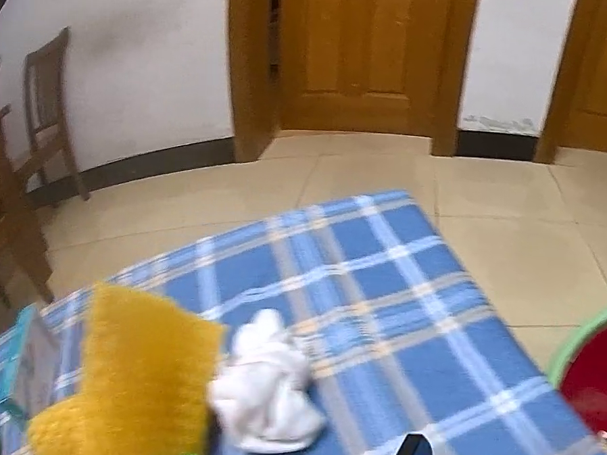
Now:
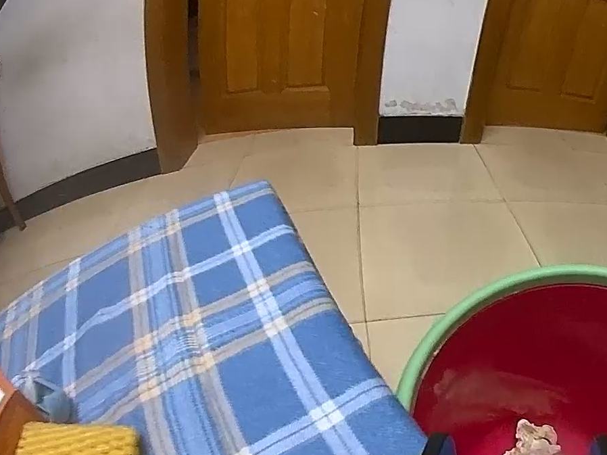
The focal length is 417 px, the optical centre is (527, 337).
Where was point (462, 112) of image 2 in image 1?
[538, 132]
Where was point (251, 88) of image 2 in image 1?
[329, 89]
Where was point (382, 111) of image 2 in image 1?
[460, 124]
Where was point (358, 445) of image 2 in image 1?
[533, 428]
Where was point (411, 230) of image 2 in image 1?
[487, 244]
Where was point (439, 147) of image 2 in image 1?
[513, 165]
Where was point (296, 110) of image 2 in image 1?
[374, 115]
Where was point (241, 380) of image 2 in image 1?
[421, 368]
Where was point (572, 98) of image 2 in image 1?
out of view
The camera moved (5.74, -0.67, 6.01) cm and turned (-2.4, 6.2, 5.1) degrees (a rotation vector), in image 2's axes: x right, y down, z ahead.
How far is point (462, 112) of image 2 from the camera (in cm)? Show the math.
Same point in image 1: (538, 132)
Lens distortion: too large to triangulate
Depth by eye ~ 153.3 cm
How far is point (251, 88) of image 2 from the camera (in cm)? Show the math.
Same point in image 1: (329, 89)
Lens distortion: too large to triangulate
Depth by eye ~ 127.8 cm
